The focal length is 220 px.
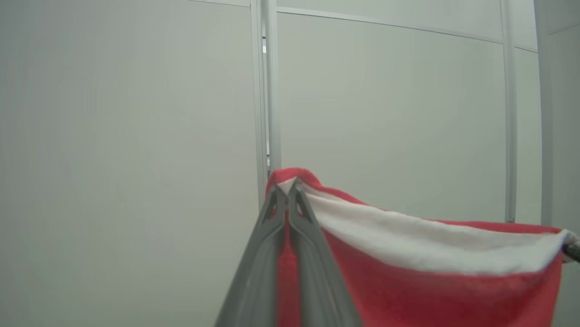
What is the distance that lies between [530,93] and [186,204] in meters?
1.40

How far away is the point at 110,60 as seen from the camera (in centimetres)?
55.3

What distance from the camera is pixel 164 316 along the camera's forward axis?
60.4cm

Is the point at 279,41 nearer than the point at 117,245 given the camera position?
No

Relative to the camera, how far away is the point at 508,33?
84.6 cm

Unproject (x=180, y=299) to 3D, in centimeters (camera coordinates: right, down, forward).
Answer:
(-31.1, 35.6, 61.5)

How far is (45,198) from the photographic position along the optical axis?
525 millimetres

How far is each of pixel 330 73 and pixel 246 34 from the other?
0.28 metres

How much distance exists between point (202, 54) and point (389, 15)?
63.9cm

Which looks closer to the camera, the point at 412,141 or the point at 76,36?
the point at 76,36

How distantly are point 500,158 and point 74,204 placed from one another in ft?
4.88

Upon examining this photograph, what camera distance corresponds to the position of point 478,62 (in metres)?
0.84

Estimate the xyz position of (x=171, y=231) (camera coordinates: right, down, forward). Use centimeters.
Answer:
(-32.8, 16.2, 60.6)

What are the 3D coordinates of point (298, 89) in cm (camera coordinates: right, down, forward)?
(2.6, -26.2, 69.1)

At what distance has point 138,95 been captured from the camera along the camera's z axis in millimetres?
575

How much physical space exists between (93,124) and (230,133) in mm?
346

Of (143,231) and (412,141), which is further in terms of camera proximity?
(412,141)

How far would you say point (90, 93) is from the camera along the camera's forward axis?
545mm

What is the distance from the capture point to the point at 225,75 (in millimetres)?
632

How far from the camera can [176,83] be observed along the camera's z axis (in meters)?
0.60

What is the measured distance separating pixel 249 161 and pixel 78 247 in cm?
49.8
